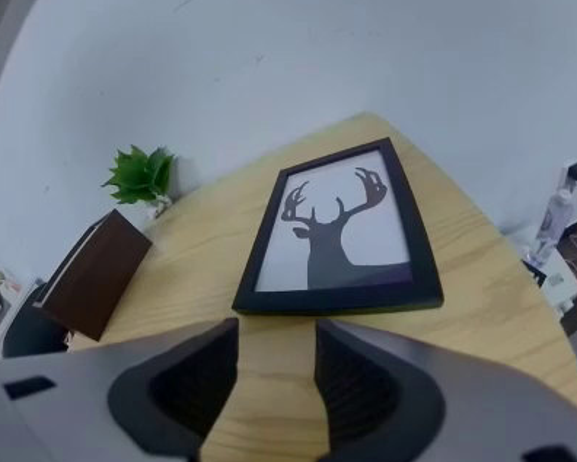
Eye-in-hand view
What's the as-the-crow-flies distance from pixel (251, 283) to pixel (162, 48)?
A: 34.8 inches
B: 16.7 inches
B
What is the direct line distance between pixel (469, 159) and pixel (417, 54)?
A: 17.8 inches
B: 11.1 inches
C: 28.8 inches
B
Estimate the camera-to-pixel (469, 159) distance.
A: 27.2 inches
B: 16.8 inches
B
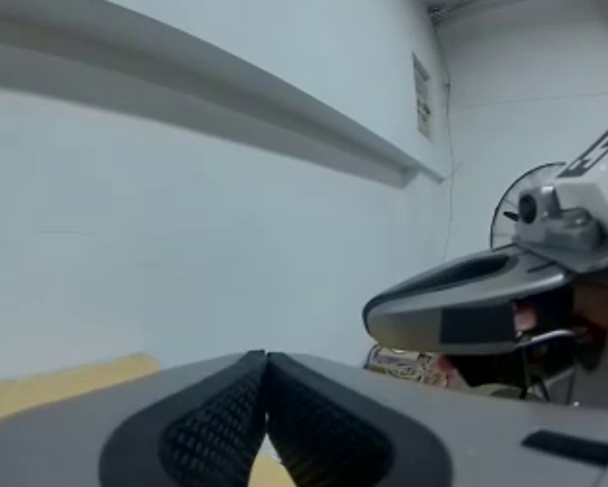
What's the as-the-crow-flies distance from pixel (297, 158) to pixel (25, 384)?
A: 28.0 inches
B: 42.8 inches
B
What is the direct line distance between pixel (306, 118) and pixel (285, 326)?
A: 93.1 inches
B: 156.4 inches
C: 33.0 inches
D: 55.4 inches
C
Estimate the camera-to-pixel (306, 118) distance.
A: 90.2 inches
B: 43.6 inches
B
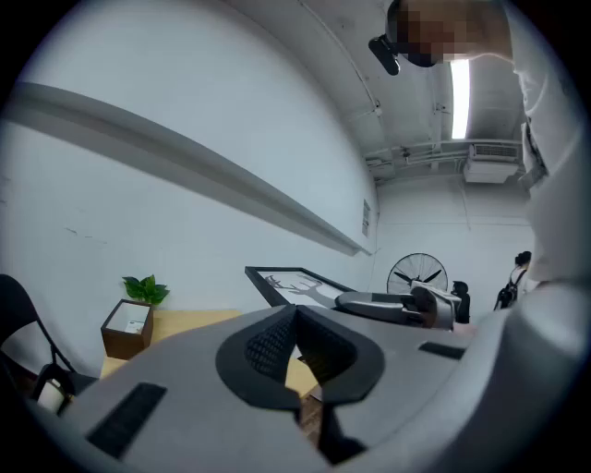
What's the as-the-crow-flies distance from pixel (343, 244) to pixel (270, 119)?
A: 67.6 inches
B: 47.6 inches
A
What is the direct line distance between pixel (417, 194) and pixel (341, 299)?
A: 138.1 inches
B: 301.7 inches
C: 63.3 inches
A
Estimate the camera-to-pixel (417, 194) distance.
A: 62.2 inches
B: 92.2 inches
B
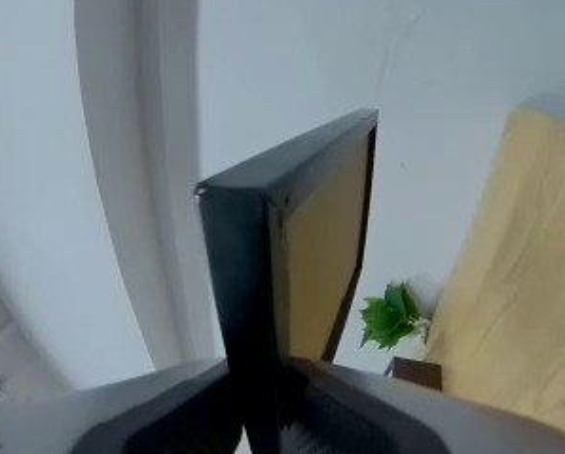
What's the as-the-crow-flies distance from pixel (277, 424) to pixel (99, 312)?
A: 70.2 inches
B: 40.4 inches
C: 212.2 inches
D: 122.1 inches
B
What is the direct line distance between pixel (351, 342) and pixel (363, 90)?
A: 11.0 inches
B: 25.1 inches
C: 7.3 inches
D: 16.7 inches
B
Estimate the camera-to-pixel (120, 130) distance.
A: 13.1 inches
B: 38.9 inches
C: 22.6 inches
C
